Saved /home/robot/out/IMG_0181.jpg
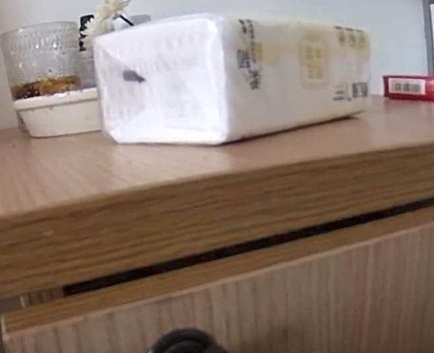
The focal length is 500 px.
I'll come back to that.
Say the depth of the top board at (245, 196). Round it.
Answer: 16 cm
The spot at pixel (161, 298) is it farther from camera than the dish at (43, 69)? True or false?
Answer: false
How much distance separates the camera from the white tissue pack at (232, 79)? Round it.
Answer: 20 cm
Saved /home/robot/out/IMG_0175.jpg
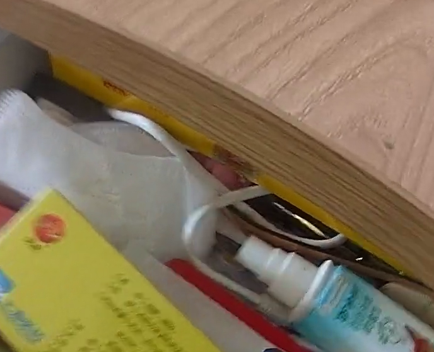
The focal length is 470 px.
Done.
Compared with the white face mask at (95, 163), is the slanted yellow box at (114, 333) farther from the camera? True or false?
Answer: false
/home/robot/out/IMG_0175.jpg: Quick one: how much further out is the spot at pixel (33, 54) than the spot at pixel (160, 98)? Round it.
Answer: 8 cm
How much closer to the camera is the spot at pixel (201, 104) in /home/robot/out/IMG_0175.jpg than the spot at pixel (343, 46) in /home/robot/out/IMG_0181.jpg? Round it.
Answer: 11 cm
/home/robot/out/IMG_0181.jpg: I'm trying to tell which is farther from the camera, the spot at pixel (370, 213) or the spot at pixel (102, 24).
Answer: the spot at pixel (102, 24)
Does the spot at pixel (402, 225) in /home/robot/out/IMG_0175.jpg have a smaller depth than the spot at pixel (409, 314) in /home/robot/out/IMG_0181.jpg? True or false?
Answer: true
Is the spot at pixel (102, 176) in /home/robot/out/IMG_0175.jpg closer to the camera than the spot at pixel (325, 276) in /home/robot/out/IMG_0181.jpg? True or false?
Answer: false
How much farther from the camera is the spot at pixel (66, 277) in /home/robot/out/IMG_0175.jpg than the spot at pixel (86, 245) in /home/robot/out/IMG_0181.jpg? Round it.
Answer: 3 cm
